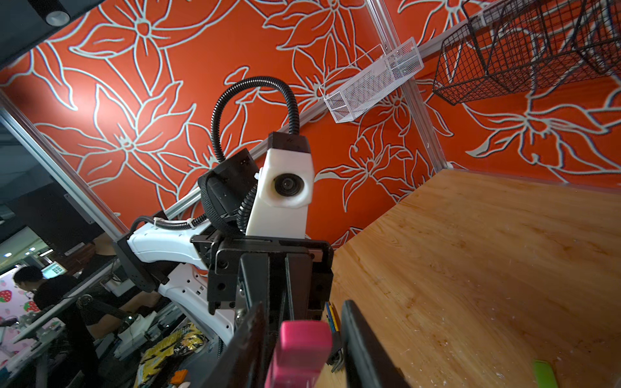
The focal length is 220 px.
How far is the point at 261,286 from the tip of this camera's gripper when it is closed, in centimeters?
6.0

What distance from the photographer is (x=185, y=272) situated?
43.5 cm

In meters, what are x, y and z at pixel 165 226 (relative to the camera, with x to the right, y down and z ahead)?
(-0.244, 0.061, 0.383)

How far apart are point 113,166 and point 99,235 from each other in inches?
11.38

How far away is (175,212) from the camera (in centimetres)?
68.1

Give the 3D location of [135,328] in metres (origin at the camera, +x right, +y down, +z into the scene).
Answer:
(-0.861, 0.663, 1.106)

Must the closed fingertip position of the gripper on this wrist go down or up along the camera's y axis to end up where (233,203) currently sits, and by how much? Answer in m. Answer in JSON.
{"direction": "up", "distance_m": 0.037}

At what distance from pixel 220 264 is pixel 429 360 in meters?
0.408

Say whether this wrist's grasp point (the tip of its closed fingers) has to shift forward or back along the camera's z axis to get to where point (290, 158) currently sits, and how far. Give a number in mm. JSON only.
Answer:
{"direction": "forward", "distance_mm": 52}

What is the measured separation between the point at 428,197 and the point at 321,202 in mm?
355

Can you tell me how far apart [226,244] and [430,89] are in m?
0.798

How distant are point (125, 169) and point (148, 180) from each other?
0.065m

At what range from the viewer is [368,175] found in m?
0.809

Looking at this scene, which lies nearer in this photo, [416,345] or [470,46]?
[416,345]

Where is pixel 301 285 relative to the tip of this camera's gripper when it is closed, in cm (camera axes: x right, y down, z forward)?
(-0.2, 1.1, 5.5)

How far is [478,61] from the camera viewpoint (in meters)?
0.514

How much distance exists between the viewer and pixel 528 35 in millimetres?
414

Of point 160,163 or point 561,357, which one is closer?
point 561,357

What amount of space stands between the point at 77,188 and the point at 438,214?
103.1cm

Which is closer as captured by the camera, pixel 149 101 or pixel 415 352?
pixel 415 352

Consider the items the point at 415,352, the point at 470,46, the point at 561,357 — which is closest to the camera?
the point at 561,357

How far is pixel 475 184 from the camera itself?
25.36 inches

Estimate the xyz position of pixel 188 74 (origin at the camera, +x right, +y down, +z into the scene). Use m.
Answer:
(-0.335, -0.311, 0.629)

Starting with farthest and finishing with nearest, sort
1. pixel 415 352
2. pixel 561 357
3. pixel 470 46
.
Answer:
pixel 470 46 > pixel 415 352 > pixel 561 357

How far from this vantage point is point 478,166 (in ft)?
2.287

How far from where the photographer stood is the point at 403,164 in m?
0.830

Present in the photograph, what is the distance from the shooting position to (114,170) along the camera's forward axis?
0.639 meters
